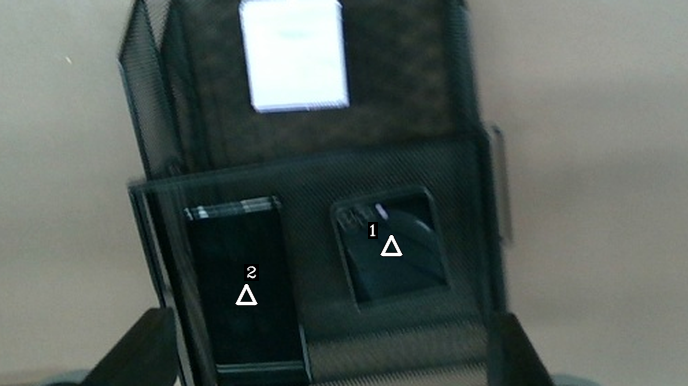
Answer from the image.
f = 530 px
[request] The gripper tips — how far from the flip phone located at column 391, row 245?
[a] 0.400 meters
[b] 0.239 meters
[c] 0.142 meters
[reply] b
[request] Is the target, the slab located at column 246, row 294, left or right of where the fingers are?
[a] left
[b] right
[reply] a
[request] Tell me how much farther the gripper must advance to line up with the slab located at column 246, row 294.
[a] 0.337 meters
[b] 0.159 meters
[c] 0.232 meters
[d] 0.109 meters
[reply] c
